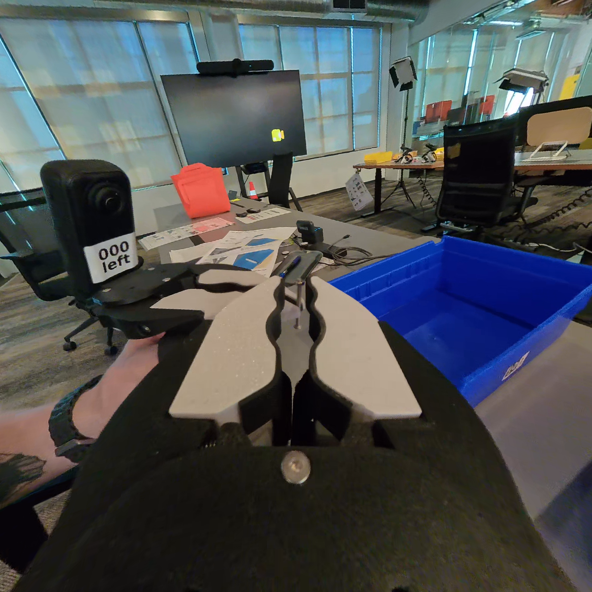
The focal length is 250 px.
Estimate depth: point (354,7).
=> The depth of point (354,7) is 375.1 cm.
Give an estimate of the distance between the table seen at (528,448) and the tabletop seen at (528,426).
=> The table seen at (528,448) and the tabletop seen at (528,426) are 2.7 cm apart.
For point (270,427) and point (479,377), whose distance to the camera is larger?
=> As for point (270,427) and point (479,377), the farther away is point (270,427).
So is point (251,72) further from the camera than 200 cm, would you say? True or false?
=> true
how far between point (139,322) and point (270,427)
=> Straight-line distance, point (139,322) to point (270,427): 18.8 cm.
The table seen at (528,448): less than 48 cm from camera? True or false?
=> true
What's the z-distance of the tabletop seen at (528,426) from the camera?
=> From the viewpoint of this photo, the tabletop seen at (528,426) is 25.7 cm away.
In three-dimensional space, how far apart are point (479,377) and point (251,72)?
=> The estimated distance from point (251,72) to point (479,377) is 398.1 cm.
